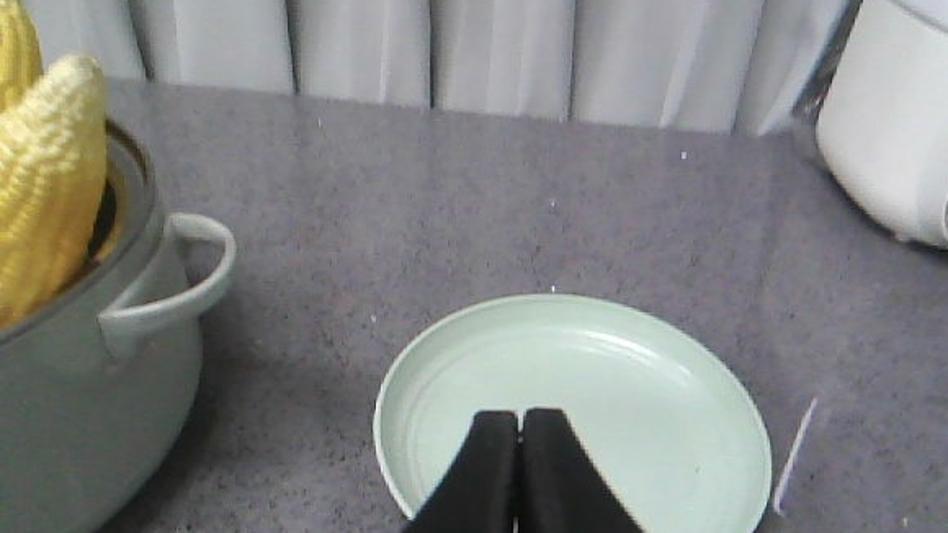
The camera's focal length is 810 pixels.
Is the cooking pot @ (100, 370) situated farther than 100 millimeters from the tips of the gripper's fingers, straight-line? yes
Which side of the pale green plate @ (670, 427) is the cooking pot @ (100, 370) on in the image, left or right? left
